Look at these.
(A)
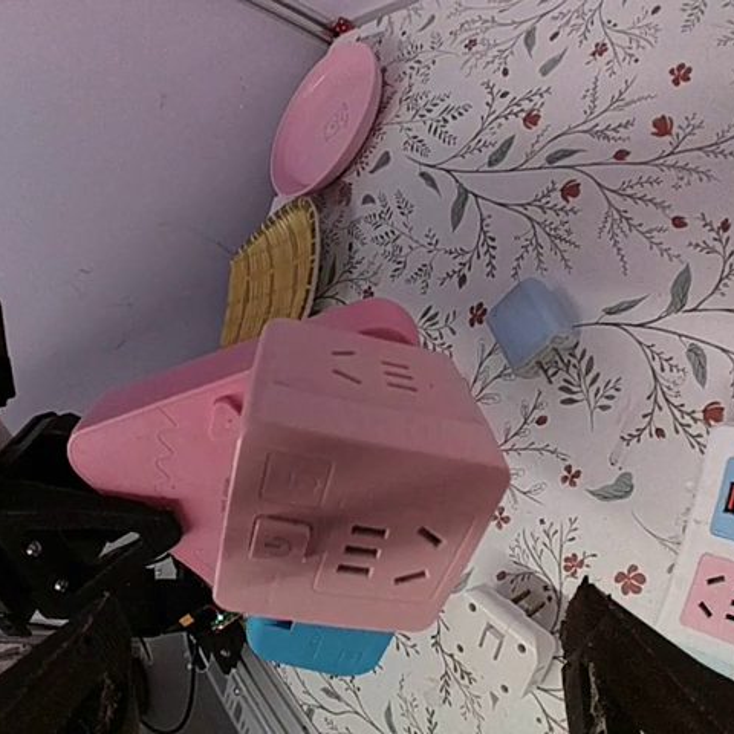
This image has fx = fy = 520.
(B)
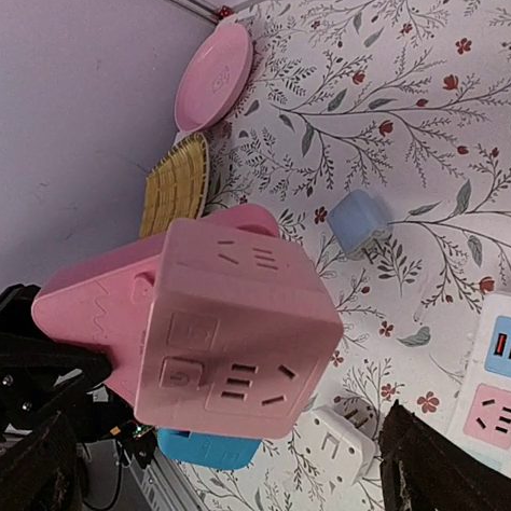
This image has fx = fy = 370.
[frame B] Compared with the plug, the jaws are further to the left in the image.
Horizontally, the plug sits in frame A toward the right.
